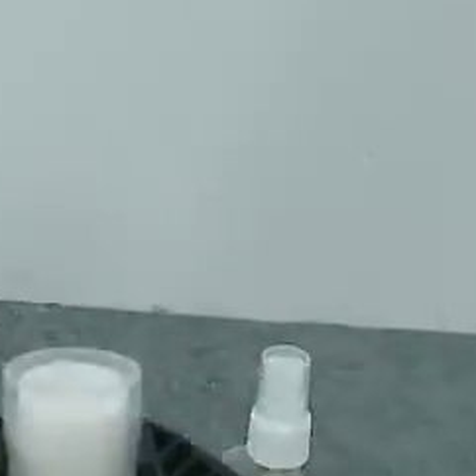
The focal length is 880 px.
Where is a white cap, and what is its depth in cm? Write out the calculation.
Position in the image: (278, 439)
Endpoints: (278, 347), (278, 469)
Span in the image = 469 - 347 = 122 px
Physical span ~ 4.5 cm
Depth = focal length * physical span / span in the image = 880 * 4.5 / 122 = 32.5 cm
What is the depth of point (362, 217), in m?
0.553
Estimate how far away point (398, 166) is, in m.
0.532
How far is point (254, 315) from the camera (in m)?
0.592
